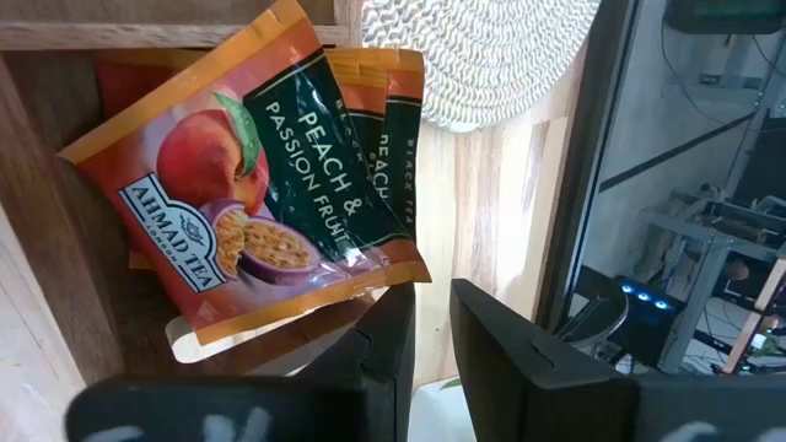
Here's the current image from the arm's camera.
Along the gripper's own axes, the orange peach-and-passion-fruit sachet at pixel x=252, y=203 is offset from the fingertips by 0.05 metres left, 0.03 metres up and 0.00 metres back.
